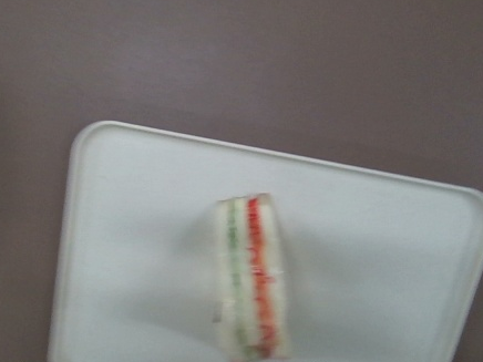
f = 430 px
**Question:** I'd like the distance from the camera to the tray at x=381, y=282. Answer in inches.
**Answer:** 15.7in

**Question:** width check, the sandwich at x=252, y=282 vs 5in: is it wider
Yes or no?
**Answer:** no

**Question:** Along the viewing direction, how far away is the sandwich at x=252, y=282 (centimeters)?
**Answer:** 34.1cm

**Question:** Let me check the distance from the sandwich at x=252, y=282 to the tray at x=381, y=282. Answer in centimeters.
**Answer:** 14.0cm

